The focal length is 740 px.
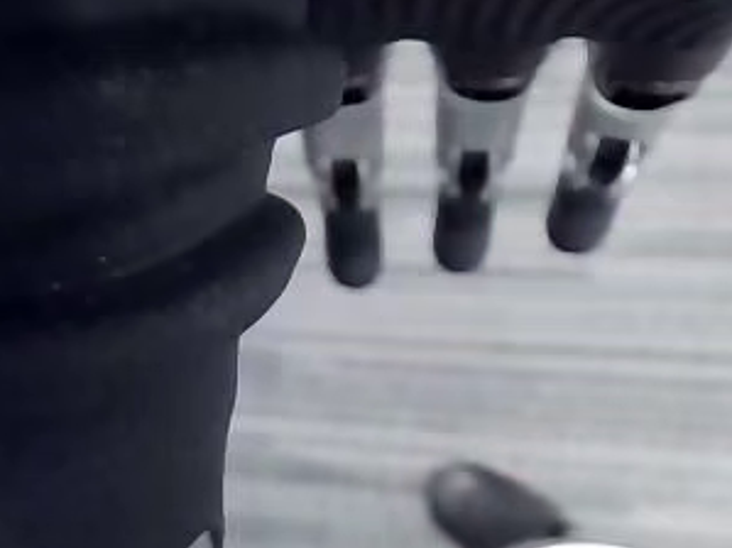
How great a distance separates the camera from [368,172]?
0.160 m

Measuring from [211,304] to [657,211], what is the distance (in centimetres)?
62.5

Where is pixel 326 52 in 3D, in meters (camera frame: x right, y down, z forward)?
(-0.003, -0.018, 0.063)

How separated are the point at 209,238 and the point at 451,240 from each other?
0.134 metres

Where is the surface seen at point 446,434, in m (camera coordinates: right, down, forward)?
(0.068, 0.135, 0.609)

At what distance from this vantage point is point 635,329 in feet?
1.961

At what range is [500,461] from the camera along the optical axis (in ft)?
1.937

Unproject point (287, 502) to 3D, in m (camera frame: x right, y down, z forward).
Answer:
(-0.067, 0.196, 0.625)

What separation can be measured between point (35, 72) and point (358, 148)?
0.108 metres

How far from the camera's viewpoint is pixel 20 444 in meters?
0.057

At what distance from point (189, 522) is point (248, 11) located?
4.7 centimetres

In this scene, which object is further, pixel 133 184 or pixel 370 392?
pixel 370 392

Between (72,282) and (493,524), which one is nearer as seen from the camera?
(72,282)

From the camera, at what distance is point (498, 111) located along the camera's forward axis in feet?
0.460

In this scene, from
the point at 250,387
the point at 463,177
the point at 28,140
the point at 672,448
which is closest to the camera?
the point at 28,140

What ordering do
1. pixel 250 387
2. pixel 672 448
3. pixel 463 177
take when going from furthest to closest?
pixel 250 387, pixel 672 448, pixel 463 177

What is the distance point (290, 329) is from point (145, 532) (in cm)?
61.7

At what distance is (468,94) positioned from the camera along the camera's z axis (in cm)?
13.2

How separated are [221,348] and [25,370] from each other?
0.017 metres

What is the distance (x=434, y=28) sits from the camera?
97mm

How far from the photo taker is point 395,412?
62.8cm

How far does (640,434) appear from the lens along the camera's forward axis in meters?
0.567
